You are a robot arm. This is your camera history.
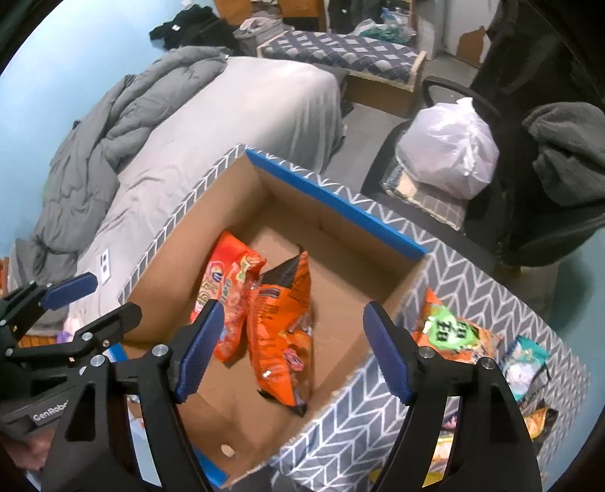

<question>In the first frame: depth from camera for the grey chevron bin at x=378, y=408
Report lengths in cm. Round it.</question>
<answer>21 cm.</answer>
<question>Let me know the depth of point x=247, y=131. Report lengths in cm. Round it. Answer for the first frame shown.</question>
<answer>77 cm.</answer>
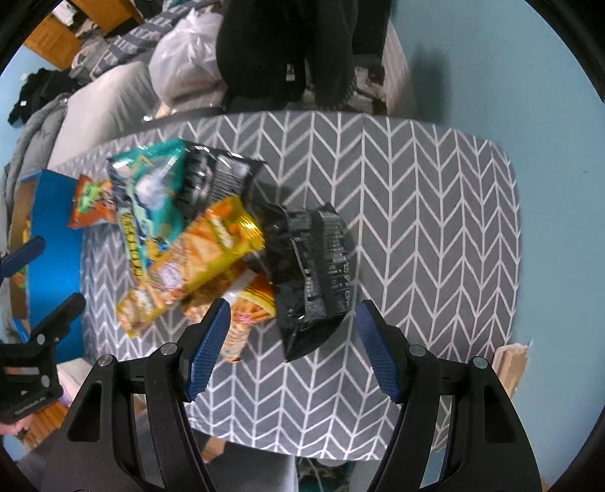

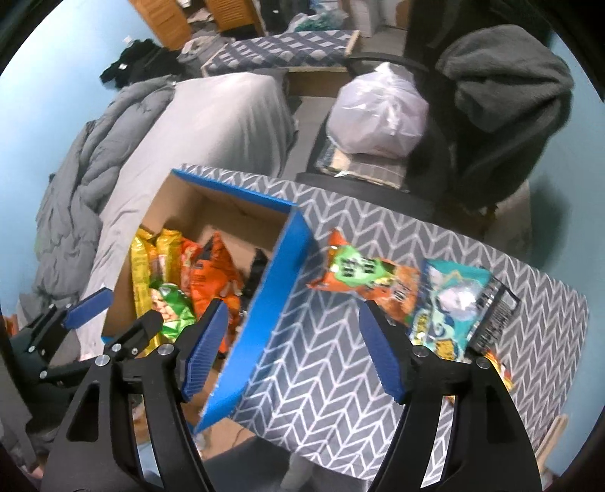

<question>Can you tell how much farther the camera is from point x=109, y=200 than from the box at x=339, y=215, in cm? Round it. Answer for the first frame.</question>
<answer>60 cm.</answer>
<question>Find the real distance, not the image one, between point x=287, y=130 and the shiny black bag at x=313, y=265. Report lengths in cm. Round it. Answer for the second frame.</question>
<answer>15 cm.</answer>
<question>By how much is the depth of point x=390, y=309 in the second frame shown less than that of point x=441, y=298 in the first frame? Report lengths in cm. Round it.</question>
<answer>5 cm.</answer>
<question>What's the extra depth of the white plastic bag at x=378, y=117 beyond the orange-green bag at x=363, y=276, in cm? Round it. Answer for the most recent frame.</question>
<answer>21 cm.</answer>
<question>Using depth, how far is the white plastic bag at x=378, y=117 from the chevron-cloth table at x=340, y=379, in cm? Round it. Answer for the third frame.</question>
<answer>52 cm.</answer>
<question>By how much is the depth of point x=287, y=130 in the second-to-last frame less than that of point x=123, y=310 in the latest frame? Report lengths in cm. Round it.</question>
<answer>6 cm.</answer>
